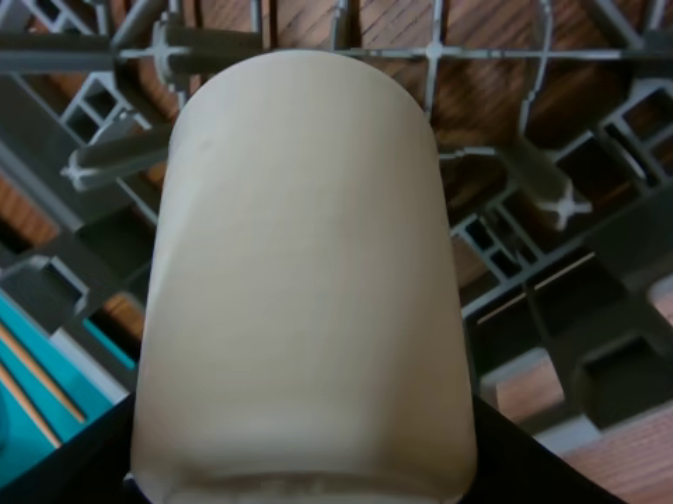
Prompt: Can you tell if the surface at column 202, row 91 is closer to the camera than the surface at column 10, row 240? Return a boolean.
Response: true

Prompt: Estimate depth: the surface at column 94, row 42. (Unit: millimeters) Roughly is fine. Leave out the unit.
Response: 190

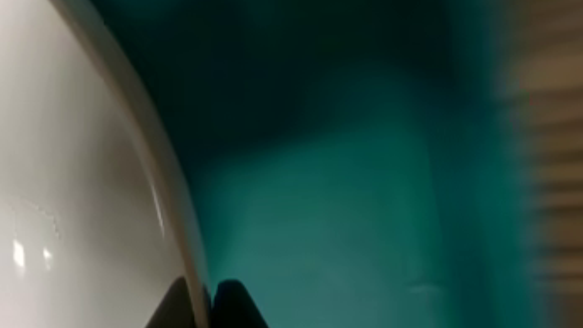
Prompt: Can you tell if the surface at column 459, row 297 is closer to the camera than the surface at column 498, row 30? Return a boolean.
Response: false

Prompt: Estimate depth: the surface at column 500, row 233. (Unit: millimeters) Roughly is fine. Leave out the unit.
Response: 131

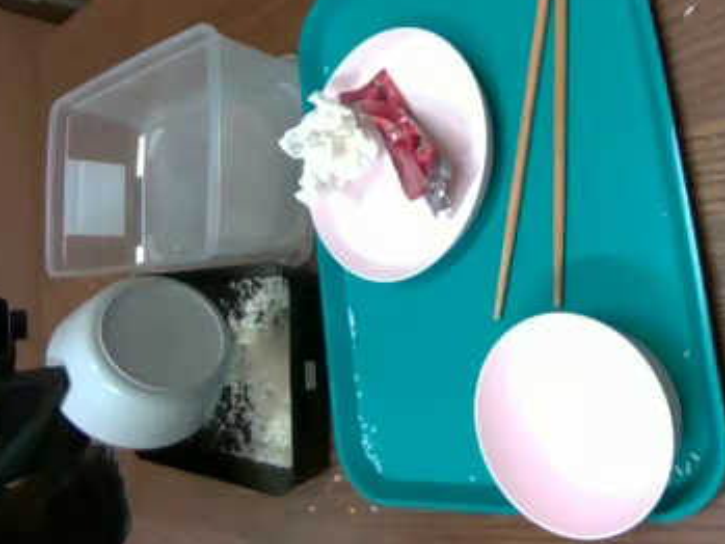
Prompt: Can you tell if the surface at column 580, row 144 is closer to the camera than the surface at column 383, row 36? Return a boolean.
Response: true

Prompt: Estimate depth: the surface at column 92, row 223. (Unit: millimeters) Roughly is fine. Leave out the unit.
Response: 754

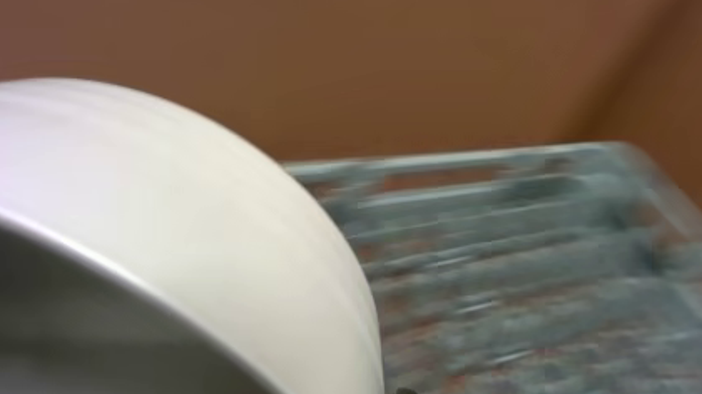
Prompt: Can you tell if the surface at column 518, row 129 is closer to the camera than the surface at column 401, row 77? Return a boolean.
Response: false

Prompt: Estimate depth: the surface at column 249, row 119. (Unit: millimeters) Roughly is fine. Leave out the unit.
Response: 460

